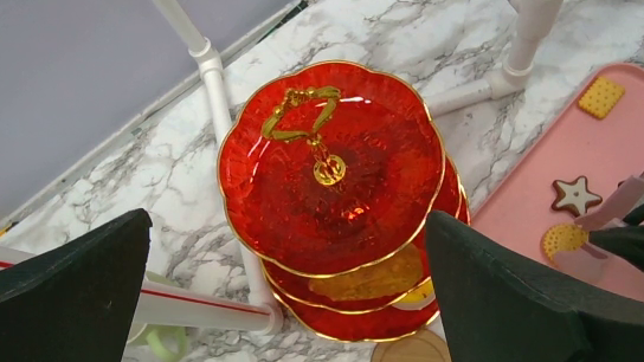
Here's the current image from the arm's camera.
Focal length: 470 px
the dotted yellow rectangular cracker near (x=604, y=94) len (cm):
4.9
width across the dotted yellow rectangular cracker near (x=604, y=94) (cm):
3.3
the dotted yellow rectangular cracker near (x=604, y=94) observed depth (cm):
52.9
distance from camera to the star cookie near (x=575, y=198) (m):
0.497
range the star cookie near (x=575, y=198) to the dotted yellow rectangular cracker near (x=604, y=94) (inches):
5.2
